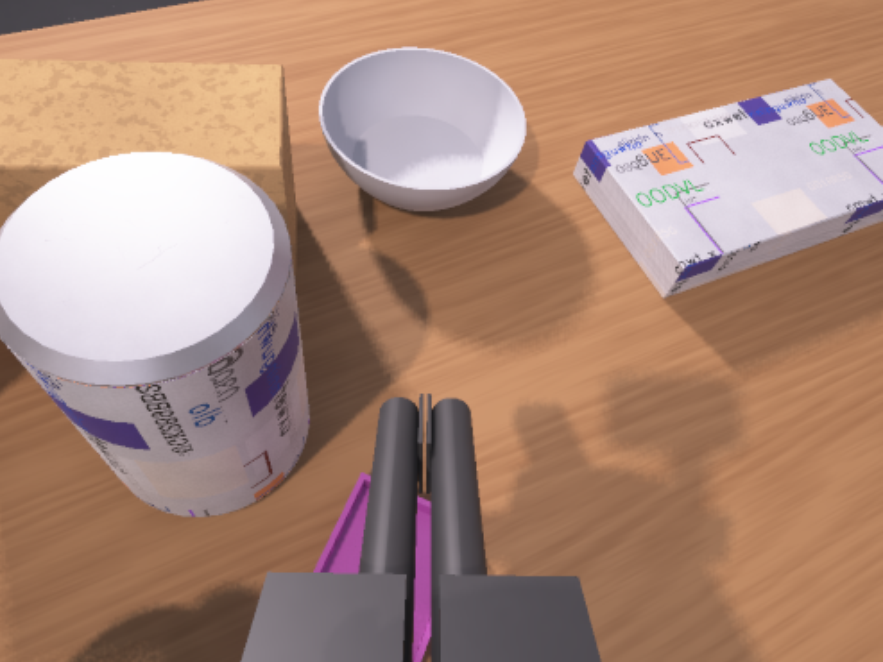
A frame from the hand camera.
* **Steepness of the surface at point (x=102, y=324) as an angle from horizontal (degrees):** 0
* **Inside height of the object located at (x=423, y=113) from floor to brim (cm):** 2.9
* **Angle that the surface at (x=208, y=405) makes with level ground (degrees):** 90
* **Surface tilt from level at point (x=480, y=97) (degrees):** 66
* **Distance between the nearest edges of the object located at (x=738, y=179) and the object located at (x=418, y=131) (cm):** 3.5
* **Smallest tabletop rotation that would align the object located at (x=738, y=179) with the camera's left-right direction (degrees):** 25
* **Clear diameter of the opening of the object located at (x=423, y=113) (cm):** 9.4
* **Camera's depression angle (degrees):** 57
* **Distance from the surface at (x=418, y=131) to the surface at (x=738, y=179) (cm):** 16.2
